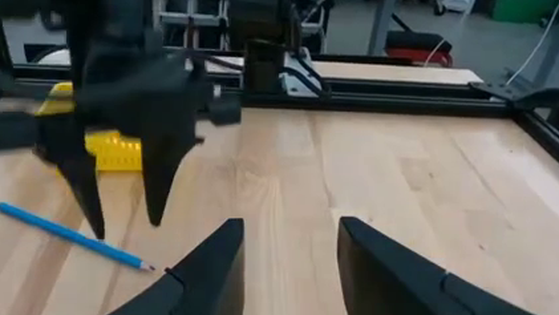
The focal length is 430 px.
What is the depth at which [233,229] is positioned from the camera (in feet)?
0.314

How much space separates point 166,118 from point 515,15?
4778 millimetres

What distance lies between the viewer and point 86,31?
0.818ft

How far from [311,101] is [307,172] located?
0.154 m

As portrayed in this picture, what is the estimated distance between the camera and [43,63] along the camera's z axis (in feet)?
2.085

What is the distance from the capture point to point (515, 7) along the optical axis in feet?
13.753

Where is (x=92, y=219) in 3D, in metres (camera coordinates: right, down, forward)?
(-0.132, 0.044, 0.291)

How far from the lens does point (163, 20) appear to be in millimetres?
2122

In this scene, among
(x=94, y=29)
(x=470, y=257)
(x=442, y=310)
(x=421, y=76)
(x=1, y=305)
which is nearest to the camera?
(x=442, y=310)

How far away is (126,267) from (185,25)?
197.9 cm

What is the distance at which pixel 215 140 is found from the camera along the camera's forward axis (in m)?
0.517

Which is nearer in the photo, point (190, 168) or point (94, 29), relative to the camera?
point (94, 29)

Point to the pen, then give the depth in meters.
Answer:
[75,235], 0.356 meters

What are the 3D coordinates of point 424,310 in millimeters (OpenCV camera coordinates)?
(21, 22, 64)

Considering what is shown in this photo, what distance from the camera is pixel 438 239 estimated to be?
407mm

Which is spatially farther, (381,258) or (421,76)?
(421,76)

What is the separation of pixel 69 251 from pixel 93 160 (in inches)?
4.73

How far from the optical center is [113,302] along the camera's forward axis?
0.311m
